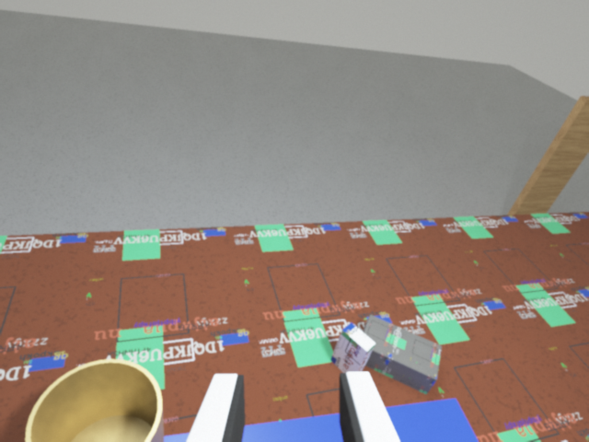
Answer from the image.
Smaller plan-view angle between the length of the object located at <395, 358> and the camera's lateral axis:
23 degrees
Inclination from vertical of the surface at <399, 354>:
90 degrees
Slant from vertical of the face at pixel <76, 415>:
0 degrees
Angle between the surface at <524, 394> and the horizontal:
0 degrees
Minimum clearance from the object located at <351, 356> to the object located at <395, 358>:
6 mm
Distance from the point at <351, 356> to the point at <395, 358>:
52 mm
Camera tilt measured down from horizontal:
37 degrees
